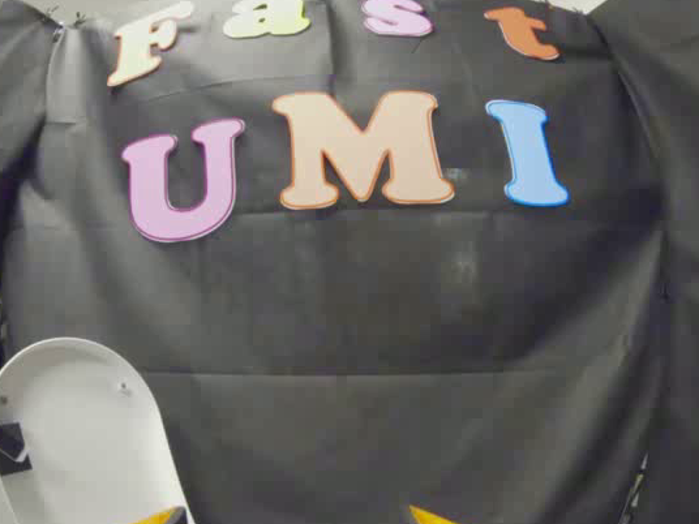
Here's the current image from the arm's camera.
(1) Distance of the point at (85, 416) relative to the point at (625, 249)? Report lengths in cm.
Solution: 116.2 centimetres
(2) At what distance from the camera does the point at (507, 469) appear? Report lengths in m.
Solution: 0.771 metres
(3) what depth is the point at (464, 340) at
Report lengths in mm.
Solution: 833 millimetres
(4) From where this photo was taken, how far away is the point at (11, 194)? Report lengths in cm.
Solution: 78.2 centimetres
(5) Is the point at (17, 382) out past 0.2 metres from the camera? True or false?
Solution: true
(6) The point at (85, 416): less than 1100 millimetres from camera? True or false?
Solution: true
